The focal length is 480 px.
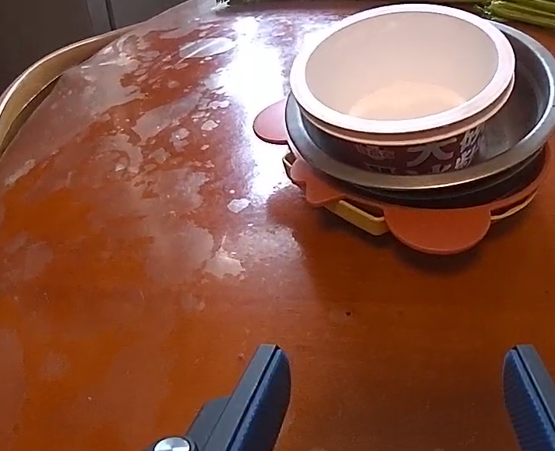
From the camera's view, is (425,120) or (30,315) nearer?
(425,120)

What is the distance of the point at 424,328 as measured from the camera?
198mm

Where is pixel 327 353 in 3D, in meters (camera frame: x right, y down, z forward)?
(0.020, 0.054, 0.198)

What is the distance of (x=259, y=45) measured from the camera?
1.555 ft

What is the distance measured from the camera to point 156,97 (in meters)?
0.408

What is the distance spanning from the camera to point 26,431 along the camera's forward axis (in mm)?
185

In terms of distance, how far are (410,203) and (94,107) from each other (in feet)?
1.081

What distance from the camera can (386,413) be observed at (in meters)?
0.173

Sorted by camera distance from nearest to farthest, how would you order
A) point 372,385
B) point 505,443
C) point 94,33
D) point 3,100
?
point 505,443 → point 372,385 → point 3,100 → point 94,33

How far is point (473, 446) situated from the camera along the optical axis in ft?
0.507

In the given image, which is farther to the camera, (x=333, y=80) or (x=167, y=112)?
(x=167, y=112)

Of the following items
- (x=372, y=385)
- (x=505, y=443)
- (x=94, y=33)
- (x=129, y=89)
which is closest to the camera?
(x=505, y=443)

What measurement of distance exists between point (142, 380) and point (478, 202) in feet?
0.556

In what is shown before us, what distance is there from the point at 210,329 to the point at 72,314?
0.080 m

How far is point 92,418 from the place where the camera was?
0.615ft

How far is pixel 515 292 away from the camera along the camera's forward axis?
204mm

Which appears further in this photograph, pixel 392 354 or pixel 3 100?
pixel 3 100

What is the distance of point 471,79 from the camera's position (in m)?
0.232

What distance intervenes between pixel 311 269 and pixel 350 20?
0.138 metres

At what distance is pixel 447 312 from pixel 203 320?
0.112 m

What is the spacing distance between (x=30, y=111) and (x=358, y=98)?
21.84 inches

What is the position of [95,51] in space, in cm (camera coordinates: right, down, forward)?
(-32.0, -28.4, 73.0)

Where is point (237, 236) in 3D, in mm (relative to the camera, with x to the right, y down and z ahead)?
(-22, 6, 259)
